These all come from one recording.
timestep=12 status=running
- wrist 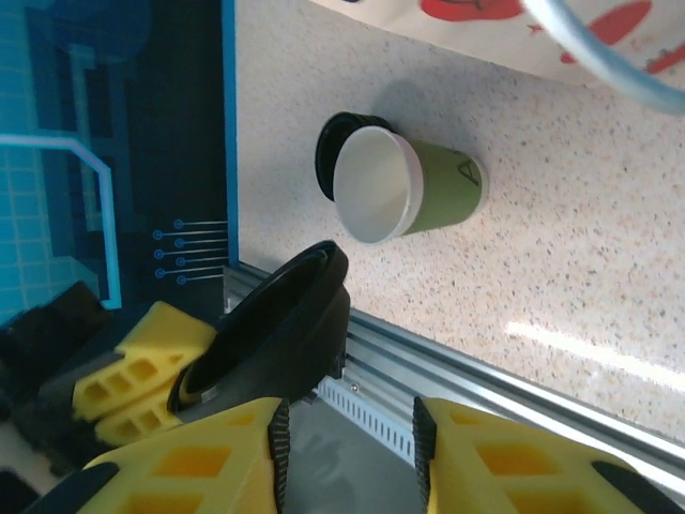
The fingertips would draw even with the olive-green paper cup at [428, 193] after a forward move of 220 mm.
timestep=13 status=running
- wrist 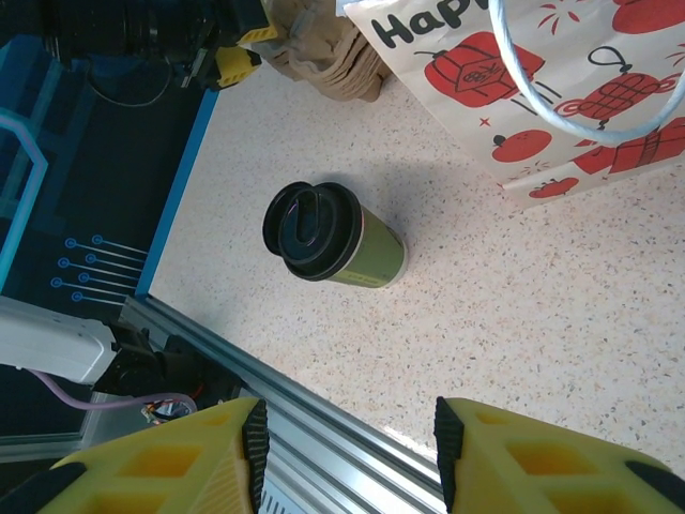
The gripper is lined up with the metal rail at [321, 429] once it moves 27 mm left and 288 mm down.
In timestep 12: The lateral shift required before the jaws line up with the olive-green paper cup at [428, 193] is 57 mm right.
